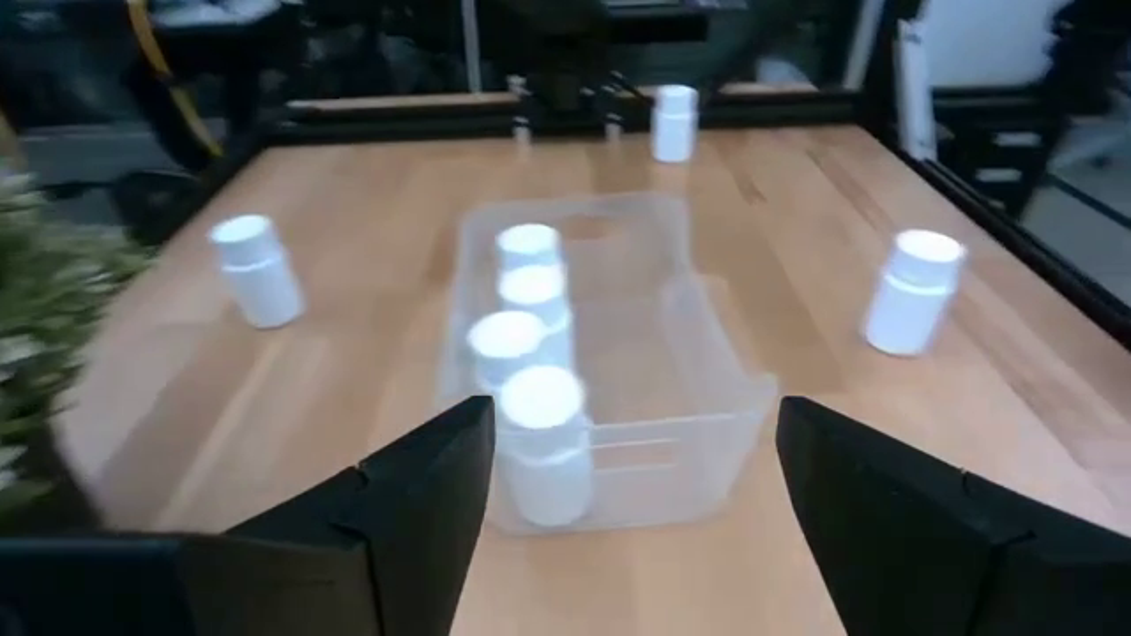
Comparing the bottle near (x=916, y=285) and the potted plant near (x=68, y=264), the smaller distance from the camera belongs to the potted plant.
The true length of the bottle near (x=916, y=285), not its pixel size, is 79 mm.
The bottle near (x=916, y=285) is roughly 40 mm across.
